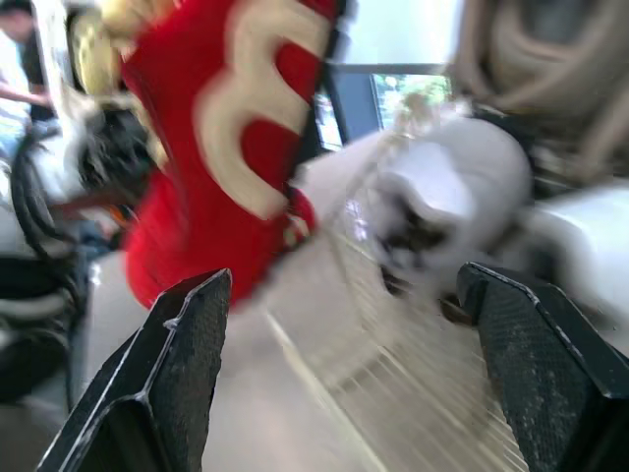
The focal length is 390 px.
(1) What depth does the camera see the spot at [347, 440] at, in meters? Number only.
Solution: 0.283
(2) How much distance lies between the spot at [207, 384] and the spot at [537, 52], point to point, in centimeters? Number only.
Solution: 16.8
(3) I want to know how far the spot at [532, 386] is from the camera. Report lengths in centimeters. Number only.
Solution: 7.2
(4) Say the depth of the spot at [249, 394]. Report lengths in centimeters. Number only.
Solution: 33.8
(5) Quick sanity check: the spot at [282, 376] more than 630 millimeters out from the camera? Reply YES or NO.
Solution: NO
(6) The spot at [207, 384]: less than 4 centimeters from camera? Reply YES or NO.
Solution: NO
